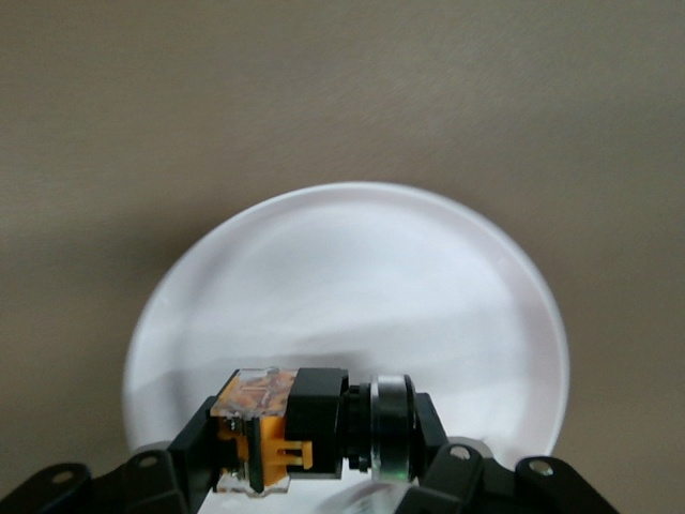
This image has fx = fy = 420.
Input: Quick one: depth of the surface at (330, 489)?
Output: 0.197 metres
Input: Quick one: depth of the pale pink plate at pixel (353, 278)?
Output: 0.177 metres
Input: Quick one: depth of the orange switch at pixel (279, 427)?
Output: 0.125 metres
